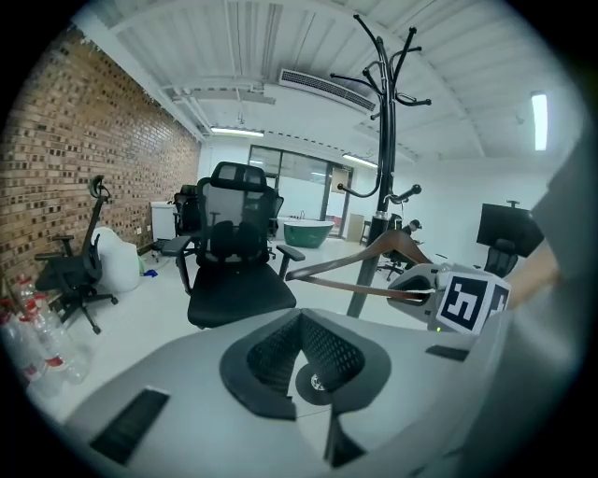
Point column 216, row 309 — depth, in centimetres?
51.4 cm
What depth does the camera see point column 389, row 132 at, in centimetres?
32.7 cm
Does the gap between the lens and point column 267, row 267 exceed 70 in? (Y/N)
N
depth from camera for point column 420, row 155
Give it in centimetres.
327.9 cm
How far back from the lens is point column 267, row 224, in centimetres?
100.5 cm
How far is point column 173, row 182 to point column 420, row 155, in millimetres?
6864 mm
